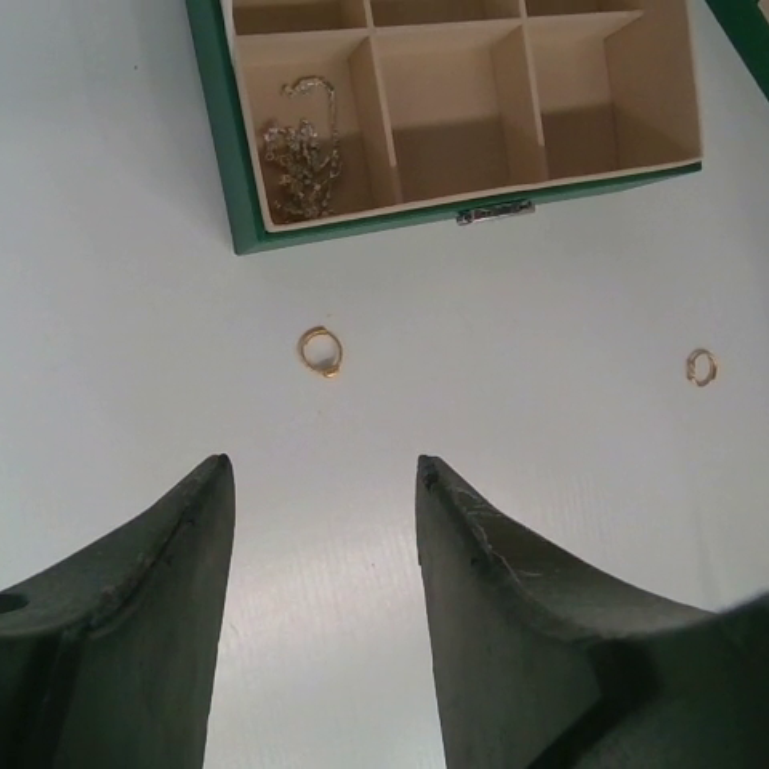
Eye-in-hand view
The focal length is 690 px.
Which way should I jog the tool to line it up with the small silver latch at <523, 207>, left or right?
right
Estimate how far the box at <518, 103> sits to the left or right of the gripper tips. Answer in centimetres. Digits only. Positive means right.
9.8
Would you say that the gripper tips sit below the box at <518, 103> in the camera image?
yes
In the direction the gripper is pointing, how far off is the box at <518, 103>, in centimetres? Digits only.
25.1
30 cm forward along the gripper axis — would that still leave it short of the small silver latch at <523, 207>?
no
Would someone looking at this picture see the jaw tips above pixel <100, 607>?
yes
